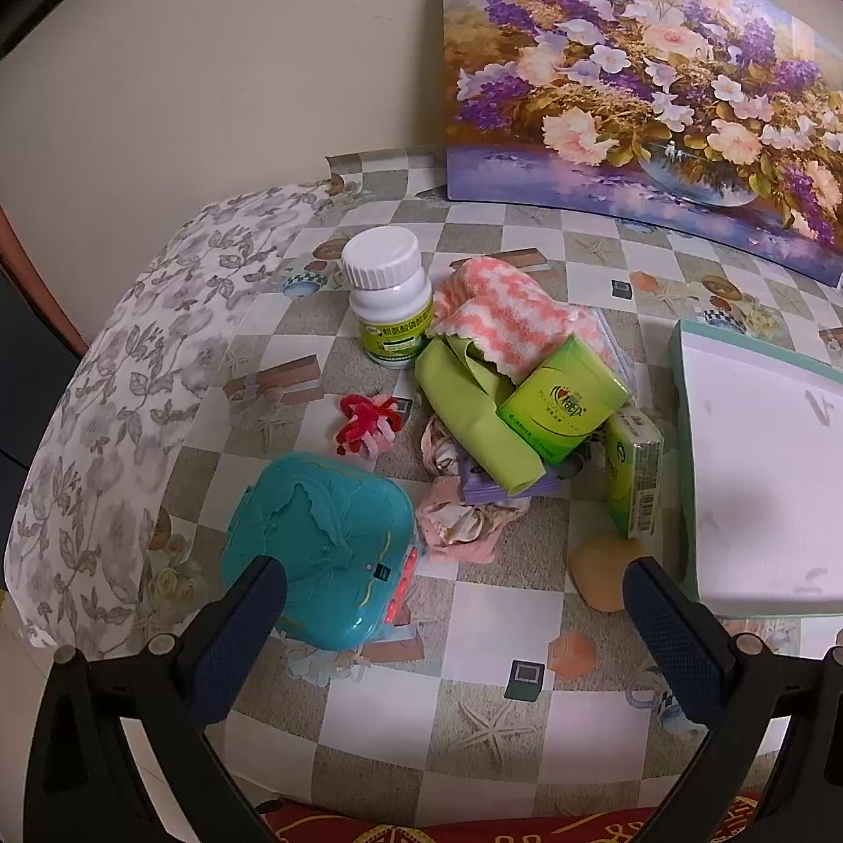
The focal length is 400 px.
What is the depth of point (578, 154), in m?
0.356
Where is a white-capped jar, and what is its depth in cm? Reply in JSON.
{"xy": [390, 297], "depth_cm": 24.3}
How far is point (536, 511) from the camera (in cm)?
25.2
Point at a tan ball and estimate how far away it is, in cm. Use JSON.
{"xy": [600, 563], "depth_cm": 22.1}
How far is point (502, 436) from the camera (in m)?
0.221
